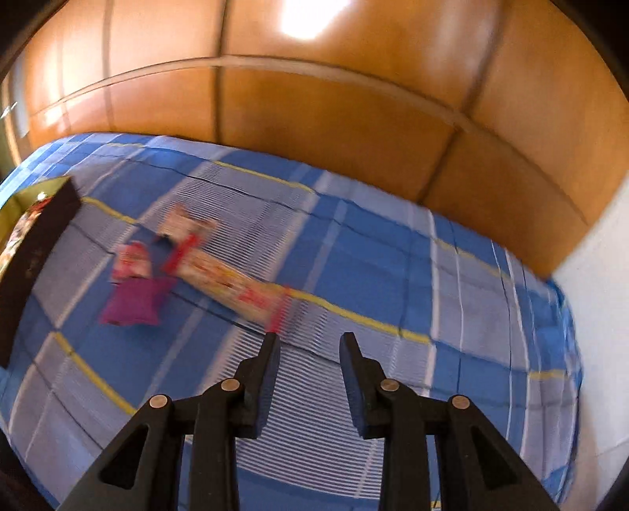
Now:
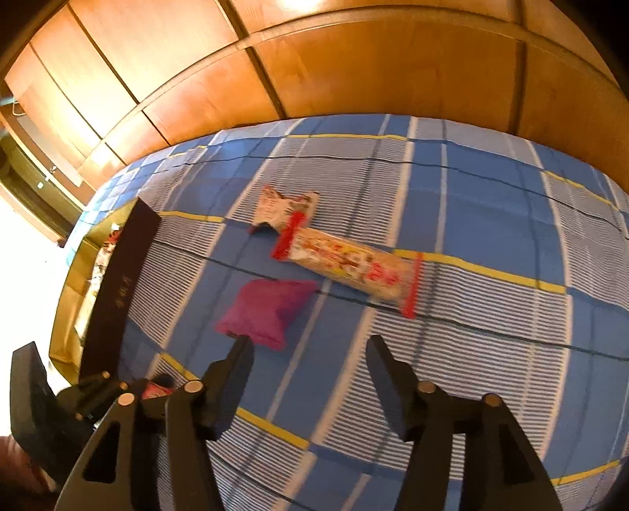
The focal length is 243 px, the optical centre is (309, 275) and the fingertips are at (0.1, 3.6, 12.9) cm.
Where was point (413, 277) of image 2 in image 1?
[281, 309]
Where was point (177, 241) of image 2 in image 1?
[91, 230]
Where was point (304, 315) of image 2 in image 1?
[179, 323]
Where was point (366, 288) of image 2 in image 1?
[237, 308]
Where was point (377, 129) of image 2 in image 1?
[290, 175]
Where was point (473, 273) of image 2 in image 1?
[335, 315]
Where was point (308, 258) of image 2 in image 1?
[192, 274]
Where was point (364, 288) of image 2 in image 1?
[235, 308]
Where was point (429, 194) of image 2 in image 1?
[316, 242]
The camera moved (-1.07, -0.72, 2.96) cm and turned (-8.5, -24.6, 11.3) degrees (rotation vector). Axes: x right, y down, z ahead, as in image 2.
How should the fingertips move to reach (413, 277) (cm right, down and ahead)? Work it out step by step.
Match in image 1: (281, 309)
Lens distortion: too large to triangulate
Depth by eye ≈ 15.7 cm
Right of the camera ≈ 7.2 cm
Down from the camera ≈ 0.1 cm
From the fingertips = (right, down, depth) - fingertips = (7.2, 0.1, 15.7) - (0.1, 3.6, 12.9) = (7.1, -3.5, 2.8) cm
Between the fingers? no
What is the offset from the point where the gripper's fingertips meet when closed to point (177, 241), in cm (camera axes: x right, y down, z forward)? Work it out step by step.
Match in image 1: (91, 230)
Lens distortion: too large to triangulate
Depth by eye ≈ 26.6 cm
Right of the camera ≈ -16.2 cm
Down from the camera ≈ -4.1 cm
From the fingertips = (right, down, depth) - fingertips = (-16.2, -4.1, 26.6) - (0.1, 3.6, 12.9) = (-16.3, -7.7, 13.7) cm
Between the fingers? no
